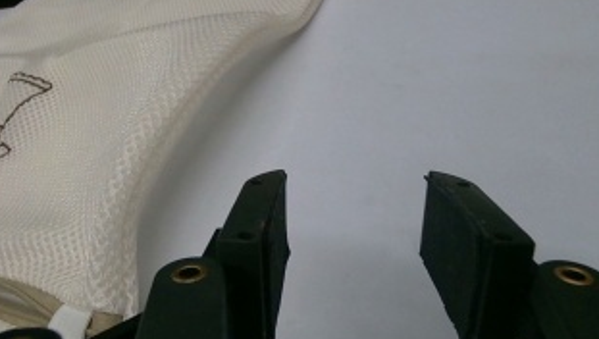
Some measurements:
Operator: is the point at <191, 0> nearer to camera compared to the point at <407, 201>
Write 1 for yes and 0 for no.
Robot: 0
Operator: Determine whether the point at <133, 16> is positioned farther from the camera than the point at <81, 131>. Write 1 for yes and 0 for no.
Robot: 1
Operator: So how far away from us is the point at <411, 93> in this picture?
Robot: 22.0 cm
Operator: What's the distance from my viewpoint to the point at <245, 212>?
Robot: 8.4 cm
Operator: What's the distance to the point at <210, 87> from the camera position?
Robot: 22.2 cm
